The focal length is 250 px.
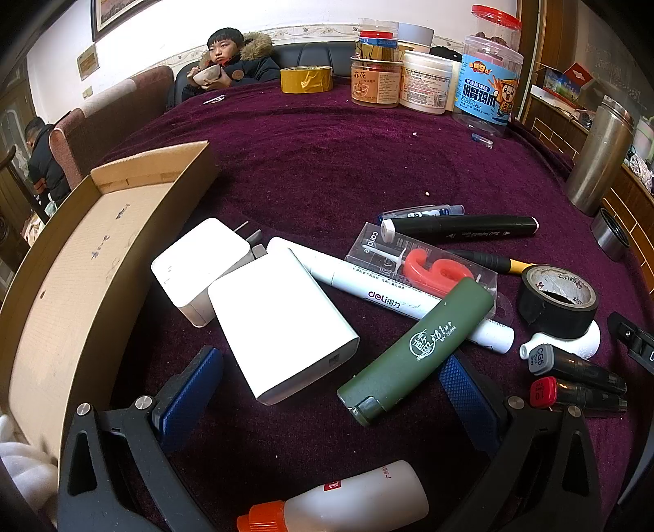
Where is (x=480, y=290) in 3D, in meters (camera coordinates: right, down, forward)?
(0.069, 0.006, 0.100)

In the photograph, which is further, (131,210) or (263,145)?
(263,145)

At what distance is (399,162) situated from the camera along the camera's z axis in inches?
8.58

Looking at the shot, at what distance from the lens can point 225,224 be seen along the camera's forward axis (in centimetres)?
16.7

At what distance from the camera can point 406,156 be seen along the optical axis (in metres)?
0.23

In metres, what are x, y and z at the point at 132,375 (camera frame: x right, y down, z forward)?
(-0.109, 0.055, 0.100)

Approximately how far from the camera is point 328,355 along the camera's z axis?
0.09 meters

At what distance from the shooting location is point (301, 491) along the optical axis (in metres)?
0.08

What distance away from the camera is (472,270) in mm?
128

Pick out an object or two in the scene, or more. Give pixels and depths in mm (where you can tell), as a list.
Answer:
- clear snack tub [490,73]
- cardboard box lid [73,266]
- white power brick [282,323]: 95 mm
- black marker [462,227]: 149 mm
- white Deli marker [392,295]: 119 mm
- green case [416,348]: 94 mm

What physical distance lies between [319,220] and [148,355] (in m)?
0.14

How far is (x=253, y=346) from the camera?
89mm

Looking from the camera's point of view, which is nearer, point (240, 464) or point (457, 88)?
point (240, 464)

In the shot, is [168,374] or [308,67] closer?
[168,374]

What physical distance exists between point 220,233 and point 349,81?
53.5 cm

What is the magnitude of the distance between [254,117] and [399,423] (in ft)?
1.28

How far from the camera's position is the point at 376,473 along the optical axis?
68 mm

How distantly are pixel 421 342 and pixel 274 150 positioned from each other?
227 millimetres
